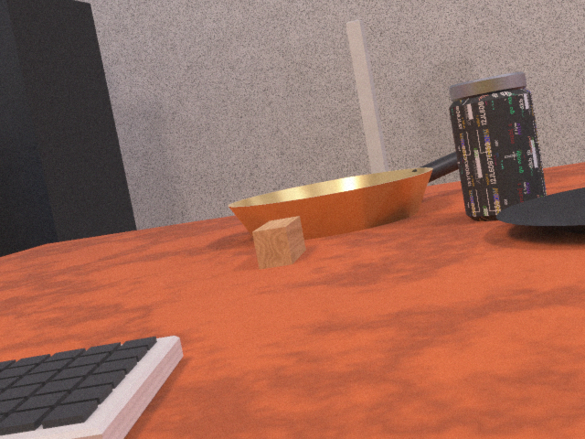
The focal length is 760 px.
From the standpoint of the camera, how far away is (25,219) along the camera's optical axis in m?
2.664

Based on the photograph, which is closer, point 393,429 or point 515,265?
point 393,429

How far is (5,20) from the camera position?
2.563m

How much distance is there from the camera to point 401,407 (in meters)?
0.277

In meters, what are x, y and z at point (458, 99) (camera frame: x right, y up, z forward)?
(0.150, 0.109, 0.689)

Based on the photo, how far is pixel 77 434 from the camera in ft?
0.895

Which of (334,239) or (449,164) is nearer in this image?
(334,239)

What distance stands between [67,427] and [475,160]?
490 millimetres

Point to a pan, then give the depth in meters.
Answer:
[346,204], 0.773 meters

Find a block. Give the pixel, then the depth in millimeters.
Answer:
(279, 242), 652 millimeters

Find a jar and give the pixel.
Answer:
[495,144]

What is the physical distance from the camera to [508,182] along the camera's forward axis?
0.672 meters

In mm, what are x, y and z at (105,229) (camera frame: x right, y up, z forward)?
(-711, -37, 2892)

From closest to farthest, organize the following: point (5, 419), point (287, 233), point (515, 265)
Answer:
point (5, 419) < point (515, 265) < point (287, 233)

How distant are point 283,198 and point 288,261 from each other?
0.334 meters

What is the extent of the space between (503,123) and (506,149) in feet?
0.077

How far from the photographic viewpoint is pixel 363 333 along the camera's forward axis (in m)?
0.388

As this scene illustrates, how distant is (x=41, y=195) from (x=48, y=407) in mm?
2451

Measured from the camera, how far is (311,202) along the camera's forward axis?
0.771 metres

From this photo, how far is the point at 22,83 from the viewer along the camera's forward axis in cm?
257.9
